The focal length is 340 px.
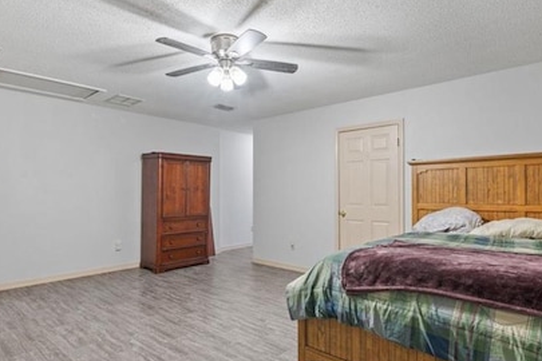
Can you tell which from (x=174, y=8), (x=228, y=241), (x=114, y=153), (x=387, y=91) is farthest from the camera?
(x=228, y=241)

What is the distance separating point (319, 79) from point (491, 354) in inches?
120

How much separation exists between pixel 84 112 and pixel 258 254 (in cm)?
348

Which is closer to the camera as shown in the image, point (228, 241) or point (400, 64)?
point (400, 64)

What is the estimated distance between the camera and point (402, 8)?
2413 mm

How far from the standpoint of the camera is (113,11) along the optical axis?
2368 mm

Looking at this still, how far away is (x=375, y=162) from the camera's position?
459cm

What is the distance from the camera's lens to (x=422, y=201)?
13.5 ft

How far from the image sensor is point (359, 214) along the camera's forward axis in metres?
4.71

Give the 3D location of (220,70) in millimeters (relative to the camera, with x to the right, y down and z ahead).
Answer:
(-418, -889, 2792)

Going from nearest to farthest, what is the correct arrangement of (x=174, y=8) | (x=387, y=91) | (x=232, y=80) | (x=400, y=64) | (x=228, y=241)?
1. (x=174, y=8)
2. (x=232, y=80)
3. (x=400, y=64)
4. (x=387, y=91)
5. (x=228, y=241)

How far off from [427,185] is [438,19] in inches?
81.0

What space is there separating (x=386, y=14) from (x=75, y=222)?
460 cm

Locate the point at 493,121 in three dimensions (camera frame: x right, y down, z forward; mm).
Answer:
(2339, -626, 3738)

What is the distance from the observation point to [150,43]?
290 cm

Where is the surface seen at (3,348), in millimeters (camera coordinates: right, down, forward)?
(-2086, 1307, 2591)

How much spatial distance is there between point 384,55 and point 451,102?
1.31 metres

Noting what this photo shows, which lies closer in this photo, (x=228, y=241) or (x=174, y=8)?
(x=174, y=8)

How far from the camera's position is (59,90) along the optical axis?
4204 millimetres

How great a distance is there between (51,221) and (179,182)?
183 centimetres

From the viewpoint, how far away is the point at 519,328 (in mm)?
1557

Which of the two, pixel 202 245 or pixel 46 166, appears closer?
pixel 46 166

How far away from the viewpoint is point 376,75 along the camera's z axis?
380 centimetres
